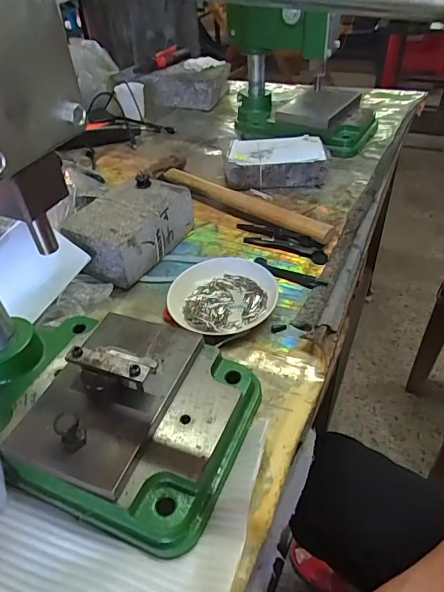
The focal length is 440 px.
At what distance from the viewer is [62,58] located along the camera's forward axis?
0.212 metres

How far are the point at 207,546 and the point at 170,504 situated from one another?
3.7 centimetres

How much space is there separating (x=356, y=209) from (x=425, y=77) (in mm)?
1405

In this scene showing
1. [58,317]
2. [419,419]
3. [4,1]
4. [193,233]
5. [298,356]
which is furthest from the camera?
[419,419]

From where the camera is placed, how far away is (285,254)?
0.533m

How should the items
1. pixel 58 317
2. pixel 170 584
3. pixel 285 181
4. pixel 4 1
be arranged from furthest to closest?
pixel 285 181, pixel 58 317, pixel 170 584, pixel 4 1

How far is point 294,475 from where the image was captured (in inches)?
13.79

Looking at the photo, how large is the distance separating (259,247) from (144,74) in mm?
581

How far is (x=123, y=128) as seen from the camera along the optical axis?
794 mm

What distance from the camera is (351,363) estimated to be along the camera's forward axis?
1.059 meters

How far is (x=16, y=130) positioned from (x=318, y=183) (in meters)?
0.515

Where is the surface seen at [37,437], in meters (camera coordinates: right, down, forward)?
(-0.137, 0.105, 0.324)

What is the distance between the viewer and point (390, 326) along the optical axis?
3.691ft

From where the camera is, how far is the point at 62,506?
32.6 centimetres

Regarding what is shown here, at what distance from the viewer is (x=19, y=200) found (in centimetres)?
21.6

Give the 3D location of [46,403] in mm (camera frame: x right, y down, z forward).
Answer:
(-139, 85, 347)

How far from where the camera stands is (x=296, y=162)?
62.4 cm

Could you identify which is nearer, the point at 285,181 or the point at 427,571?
the point at 427,571

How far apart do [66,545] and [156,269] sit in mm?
311

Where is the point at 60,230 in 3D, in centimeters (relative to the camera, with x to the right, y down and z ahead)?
(-18.4, -7.4, 49.7)

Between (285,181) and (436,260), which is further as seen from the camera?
(436,260)

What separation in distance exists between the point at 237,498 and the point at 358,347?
83.8cm

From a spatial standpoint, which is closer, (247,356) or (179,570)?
(179,570)
